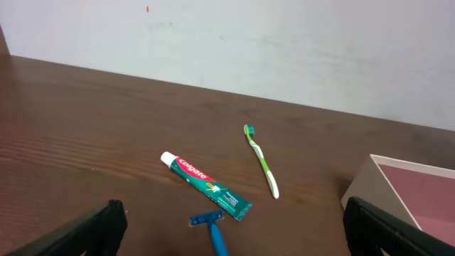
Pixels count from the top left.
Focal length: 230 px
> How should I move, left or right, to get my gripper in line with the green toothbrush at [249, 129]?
The green toothbrush at [249, 129] is positioned to the gripper's right.
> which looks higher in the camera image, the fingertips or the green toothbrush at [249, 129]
The green toothbrush at [249, 129] is higher in the camera image.
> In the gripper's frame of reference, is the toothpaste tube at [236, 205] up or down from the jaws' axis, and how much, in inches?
In gripper coordinates, the vertical correction needed to align with the toothpaste tube at [236, 205] is 5.7 in down.
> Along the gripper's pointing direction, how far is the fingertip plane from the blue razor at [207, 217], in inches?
The approach-axis offset between the TCP and the blue razor at [207, 217] is 5.2 in.
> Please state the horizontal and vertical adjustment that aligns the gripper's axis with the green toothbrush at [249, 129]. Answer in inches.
The alignment correction needed for the green toothbrush at [249, 129] in gripper coordinates is 1.5 in to the right and 5.0 in down.
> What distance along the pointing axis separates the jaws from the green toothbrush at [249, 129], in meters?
The approach depth from the fingertips to the green toothbrush at [249, 129] is about 0.336 m.
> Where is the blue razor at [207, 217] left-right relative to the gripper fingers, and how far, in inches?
Taken left-right from the claw, the blue razor at [207, 217] is located 1.0 in to the left.
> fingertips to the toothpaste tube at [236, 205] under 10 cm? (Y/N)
N.
